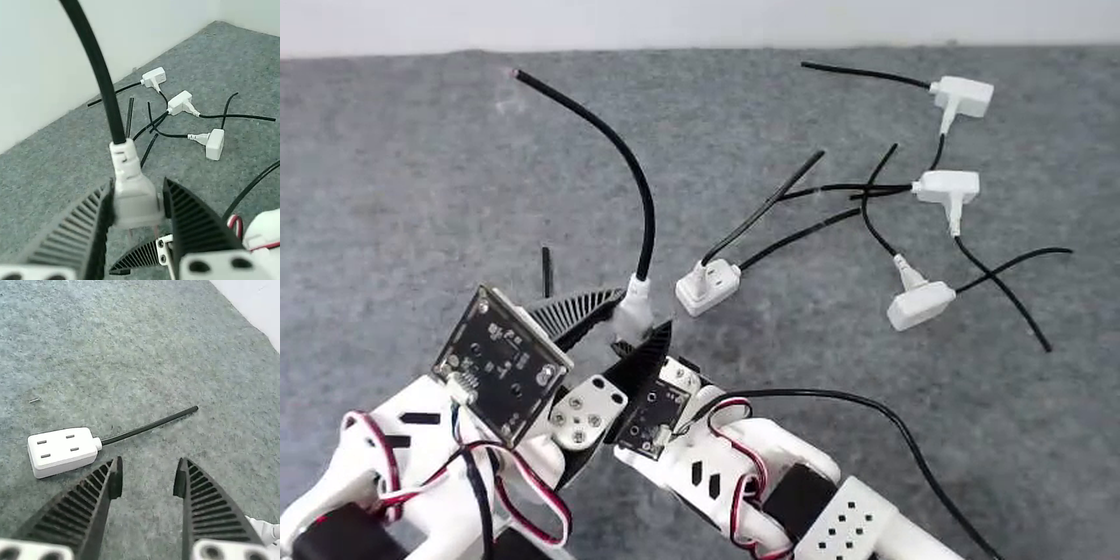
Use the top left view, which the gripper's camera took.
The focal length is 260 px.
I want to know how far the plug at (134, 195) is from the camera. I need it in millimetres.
The plug at (134, 195) sits about 116 mm away.
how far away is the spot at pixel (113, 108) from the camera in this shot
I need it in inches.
4.2 in from the camera.
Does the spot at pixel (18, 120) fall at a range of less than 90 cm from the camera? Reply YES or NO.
YES
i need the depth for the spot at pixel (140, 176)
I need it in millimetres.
Roughly 117 mm from the viewpoint.
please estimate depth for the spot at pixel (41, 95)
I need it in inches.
Roughly 20.9 in.
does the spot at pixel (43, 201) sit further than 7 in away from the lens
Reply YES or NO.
YES
